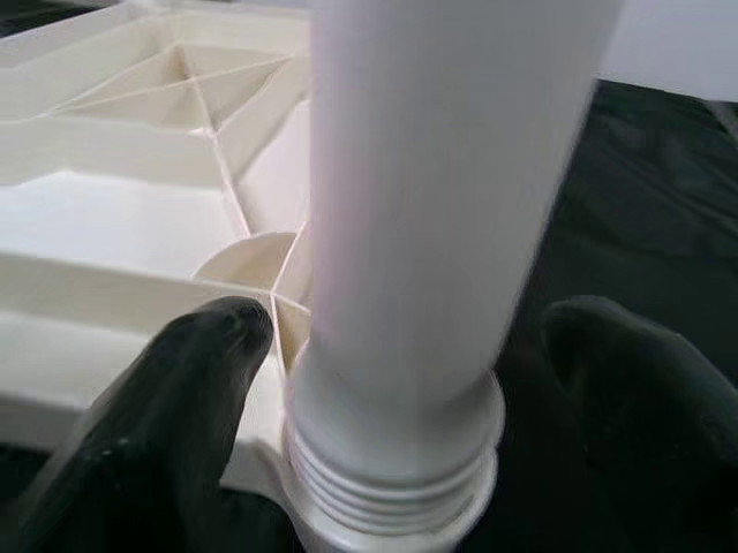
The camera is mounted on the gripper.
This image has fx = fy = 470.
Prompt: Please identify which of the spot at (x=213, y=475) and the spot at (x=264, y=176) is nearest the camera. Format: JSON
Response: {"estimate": "spot at (x=213, y=475)"}

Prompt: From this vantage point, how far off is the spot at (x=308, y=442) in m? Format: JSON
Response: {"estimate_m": 0.086}

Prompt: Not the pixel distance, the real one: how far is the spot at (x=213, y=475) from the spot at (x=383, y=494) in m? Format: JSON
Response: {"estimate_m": 0.032}

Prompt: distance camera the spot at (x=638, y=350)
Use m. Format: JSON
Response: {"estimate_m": 0.073}

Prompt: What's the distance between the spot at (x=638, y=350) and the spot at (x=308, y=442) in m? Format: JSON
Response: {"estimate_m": 0.058}

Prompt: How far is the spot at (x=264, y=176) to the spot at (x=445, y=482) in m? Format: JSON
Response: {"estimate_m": 0.218}

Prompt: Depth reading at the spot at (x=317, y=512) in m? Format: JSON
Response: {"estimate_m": 0.089}

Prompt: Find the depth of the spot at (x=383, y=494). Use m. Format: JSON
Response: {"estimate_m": 0.083}

